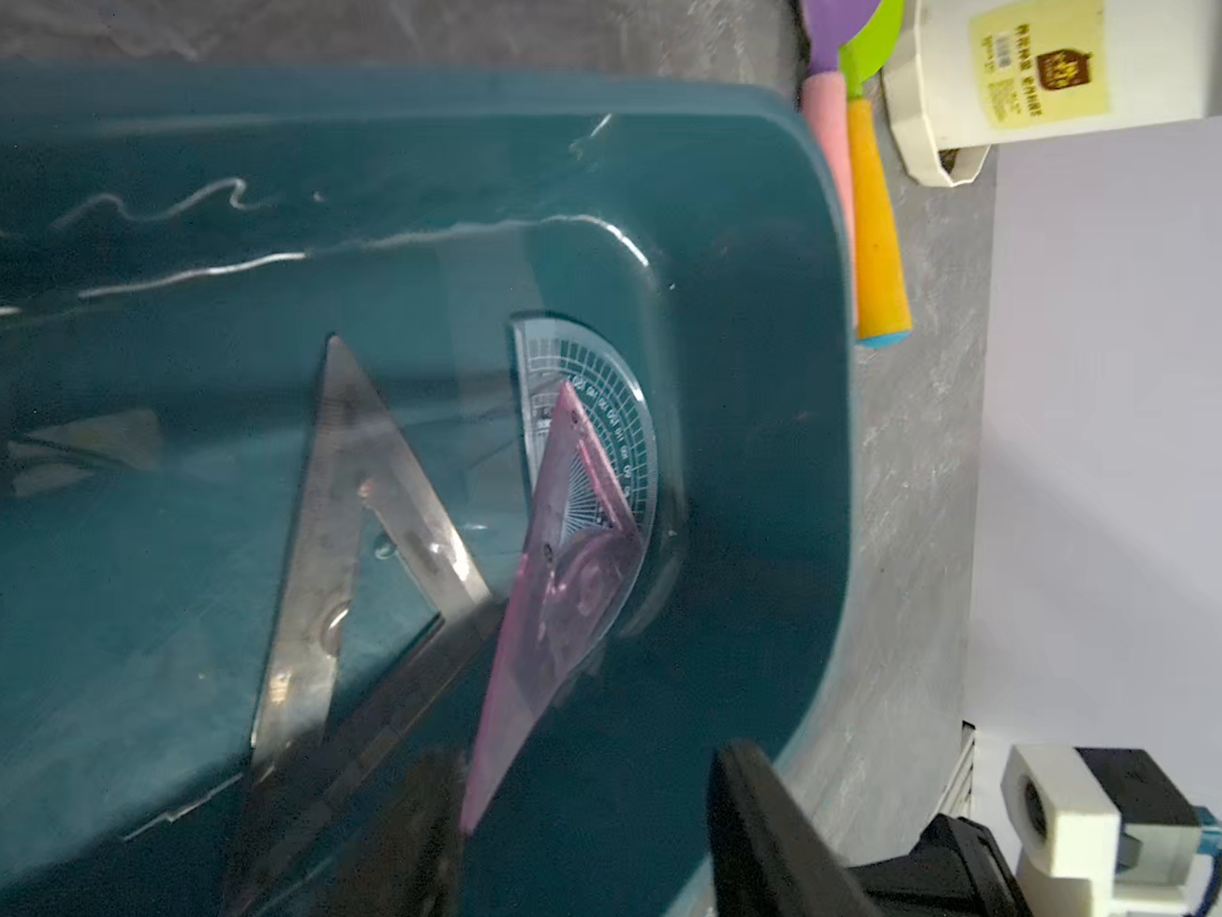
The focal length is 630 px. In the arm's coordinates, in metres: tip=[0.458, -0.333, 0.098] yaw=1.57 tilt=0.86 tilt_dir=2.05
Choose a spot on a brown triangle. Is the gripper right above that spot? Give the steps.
Brown triangle: at (331, 569)
Going straight down, the gripper lands at: (351, 632)
Offset right in the picture ≈ -0.004 m
Offset up in the picture ≈ 0.016 m
Picture right, in the arm's axes = (cos(yaw), sin(yaw)) = (cos(1.57), sin(1.57)) = (0.001, 1.000)
Picture up, in the arm's axes = (-sin(yaw), cos(yaw)) = (-1.000, 0.001)
Move = offset right × picture right + offset up × picture up = -0.004 × (0.001, 1.000) + 0.016 × (-1.000, 0.001) = (-0.016, -0.004) m
New position = tip + move = (0.458, -0.333) + (-0.016, -0.004) = (0.442, -0.337) m
Length of the move = √((-0.016)² + (-0.004)²) = 0.016 m
Lined up (within 0.02 m)? 0.016 < 0.02, so yes
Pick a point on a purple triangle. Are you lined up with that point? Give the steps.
Purple triangle: at (565, 610)
Going straight down, the gripper lands at: (351, 632)
Offset right in the picture ≈ 0.069 m
Offset up in the picture ≈ -0.014 m, ignoring height (the point only appears above the landing spot because of the viewpoint)
Picture right, in the arm's axes = (cos(yaw), sin(yaw)) = (cos(1.57), sin(1.57)) = (0.001, 1.000)
Picture up, in the arm's axes = (-sin(yaw), cos(yaw)) = (-1.000, 0.001)
Move = offset right × picture right + offset up × picture up = 0.069 × (0.001, 1.000) + (-0.014) × (-1.000, 0.001) = (0.014, 0.069) m
New position = tip + move = (0.458, -0.333) + (0.014, 0.069) = (0.472, -0.264) m
Length of the move = √(0.014² + 0.069²) = 0.070 m
Lined up (within 0.02 m)? 0.070 ≥ 0.02, so no
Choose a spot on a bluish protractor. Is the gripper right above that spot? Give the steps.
Bluish protractor: at (616, 397)
Going straight down, the gripper lands at: (351, 632)
Offset right in the picture ≈ 0.089 m
Offset up in the picture ≈ 0.047 m
Picture right, in the arm's axes = (cos(yaw), sin(yaw)) = (cos(1.57), sin(1.57)) = (0.001, 1.000)
Picture up, in the arm's axes = (-sin(yaw), cos(yaw)) = (-1.000, 0.001)
Move = offset right × picture right + offset up × picture up = 0.089 × (0.001, 1.000) + 0.047 × (-1.000, 0.001) = (-0.047, 0.089) m
New position = tip + move = (0.458, -0.333) + (-0.047, 0.089) = (0.411, -0.244) m
Length of the move = √((-0.047)² + 0.089²) = 0.101 m
Lined up (within 0.02 m)? 0.101 ≥ 0.02, so no
